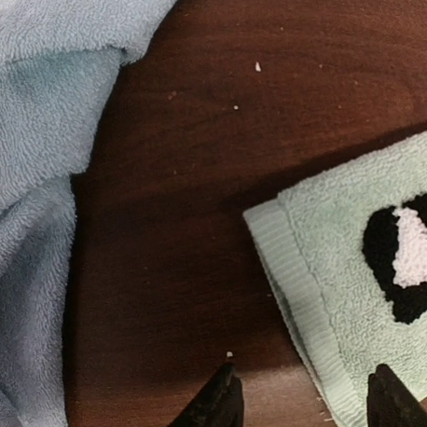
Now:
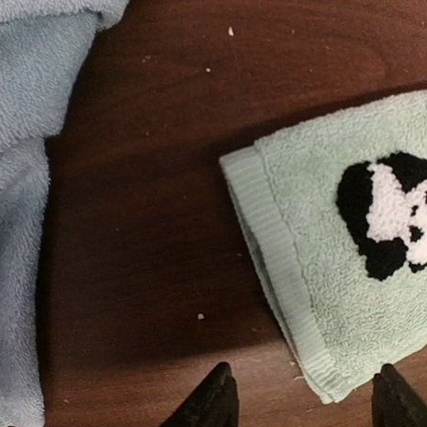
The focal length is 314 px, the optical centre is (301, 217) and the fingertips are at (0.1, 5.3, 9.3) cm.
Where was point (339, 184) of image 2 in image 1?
[365, 231]
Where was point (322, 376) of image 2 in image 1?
[350, 417]
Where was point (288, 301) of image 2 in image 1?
[317, 350]
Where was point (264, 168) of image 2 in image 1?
[289, 222]
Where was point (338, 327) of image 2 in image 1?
[366, 371]
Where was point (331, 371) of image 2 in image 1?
[359, 411]
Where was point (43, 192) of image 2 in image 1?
[69, 229]
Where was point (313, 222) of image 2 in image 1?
[340, 271]
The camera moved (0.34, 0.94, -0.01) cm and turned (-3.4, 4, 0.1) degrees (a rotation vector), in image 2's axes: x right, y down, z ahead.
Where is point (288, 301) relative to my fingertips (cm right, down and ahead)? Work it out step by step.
Same point in image 1: (317, 350)
Lens distortion: too large to triangulate
Estimated depth ~ 12.8 cm
Right of the camera = (x - centre x) * depth / focal length = (288 - 301) * 12.8 / 314 = -0.5 cm
Down from the camera = (y - centre y) * depth / focal length = (301 - 217) * 12.8 / 314 = 3.4 cm
Offset = (right, down, depth) - fingertips = (-0.5, 3.4, 12.8) - (0.1, 5.3, 9.3) = (-0.6, -1.9, 3.5) cm
Between the fingers? no
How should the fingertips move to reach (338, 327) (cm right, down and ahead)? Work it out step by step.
Same point in image 1: (366, 371)
Lens distortion: too large to triangulate
Estimated depth ~ 13.4 cm
Right of the camera ~ 1.7 cm
Down from the camera ~ 4.9 cm
Offset = (right, down, depth) - fingertips = (1.7, 4.9, 13.4) - (0.1, 5.3, 9.3) = (1.6, -0.4, 4.1) cm
Between the fingers? no
